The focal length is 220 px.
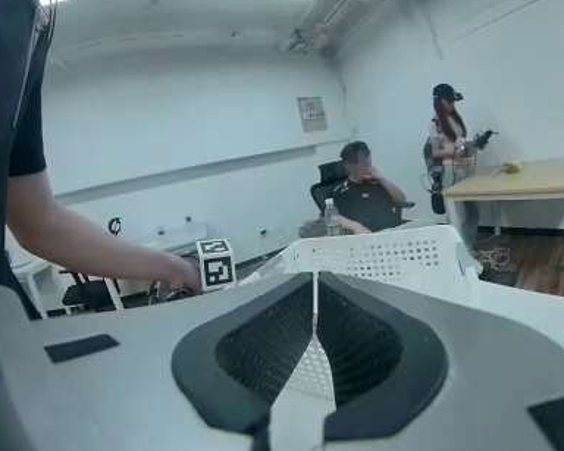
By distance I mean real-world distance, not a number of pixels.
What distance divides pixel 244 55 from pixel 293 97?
946 millimetres

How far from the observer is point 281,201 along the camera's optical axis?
3.169 m

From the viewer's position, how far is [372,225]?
1.476 metres

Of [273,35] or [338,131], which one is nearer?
[273,35]

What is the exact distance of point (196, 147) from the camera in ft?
8.556

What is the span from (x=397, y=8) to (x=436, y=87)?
1462mm

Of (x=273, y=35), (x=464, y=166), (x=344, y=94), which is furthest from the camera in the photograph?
(x=344, y=94)

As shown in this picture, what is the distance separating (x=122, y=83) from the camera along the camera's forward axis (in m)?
2.127

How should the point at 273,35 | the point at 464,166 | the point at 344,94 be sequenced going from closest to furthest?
the point at 464,166, the point at 273,35, the point at 344,94

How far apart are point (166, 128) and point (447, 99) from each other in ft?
10.062

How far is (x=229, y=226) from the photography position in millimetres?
2999

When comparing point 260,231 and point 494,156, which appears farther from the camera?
point 260,231

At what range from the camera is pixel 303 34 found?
208.3 cm

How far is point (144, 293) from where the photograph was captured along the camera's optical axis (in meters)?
2.789

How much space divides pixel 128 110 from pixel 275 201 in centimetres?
224.9

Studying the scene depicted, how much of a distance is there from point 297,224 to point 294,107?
1725mm

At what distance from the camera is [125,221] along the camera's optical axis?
2.547m

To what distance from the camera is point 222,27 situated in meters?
2.027

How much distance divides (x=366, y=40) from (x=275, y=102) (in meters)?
1.634

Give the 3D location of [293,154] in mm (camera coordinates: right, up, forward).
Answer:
(147, 1005, 3083)

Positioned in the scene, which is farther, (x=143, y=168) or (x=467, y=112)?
(x=143, y=168)

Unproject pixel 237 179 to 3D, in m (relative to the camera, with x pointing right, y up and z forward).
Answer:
(-0.600, 0.583, 2.900)

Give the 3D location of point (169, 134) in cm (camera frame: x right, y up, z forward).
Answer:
(-141.5, 104.1, 246.8)
